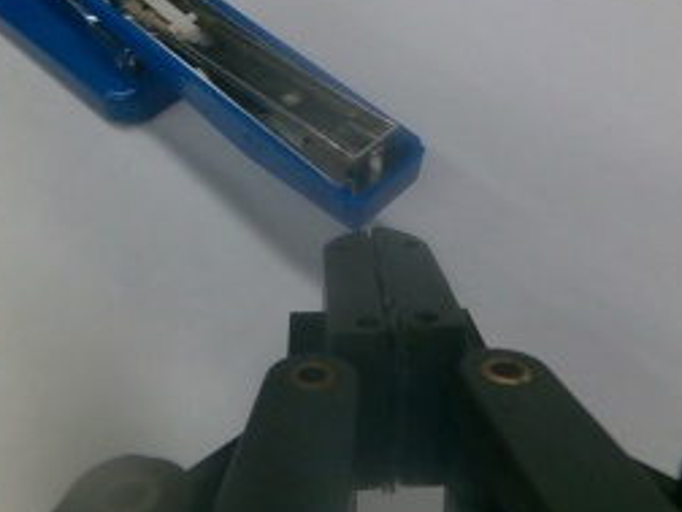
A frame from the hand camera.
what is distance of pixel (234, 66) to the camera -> 13.8 centimeters
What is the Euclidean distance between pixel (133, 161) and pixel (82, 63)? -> 3.6 centimeters
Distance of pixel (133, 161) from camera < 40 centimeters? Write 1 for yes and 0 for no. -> 1
